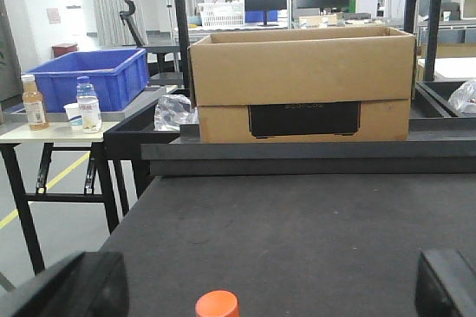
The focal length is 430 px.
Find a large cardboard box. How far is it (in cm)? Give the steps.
Location: (332, 84)
Opposite edges: (194, 88), (412, 82)
Apparent size = √((412 - 194)² + (88 - 82)²) = 218 px
Actual size ≈ 45.3 cm
Depth = focal length × actual size / apparent size = 430 × 45.3 / 218 = 89.4 cm
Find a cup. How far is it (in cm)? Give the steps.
Location: (72, 108)
Opposite edges: (70, 104), (79, 129)
Apparent size = √((79 - 70)² + (129 - 104)²) = 27 px
Actual size ≈ 9.2 cm
Depth = focal length × actual size / apparent size = 430 × 9.2 / 27 = 146.5 cm
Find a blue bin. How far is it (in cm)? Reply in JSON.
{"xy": [116, 71], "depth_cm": 153.8}
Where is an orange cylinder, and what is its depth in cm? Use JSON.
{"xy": [217, 309], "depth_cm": 46.0}
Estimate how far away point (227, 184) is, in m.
0.926
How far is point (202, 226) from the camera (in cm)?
77.6
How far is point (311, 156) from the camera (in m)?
0.933
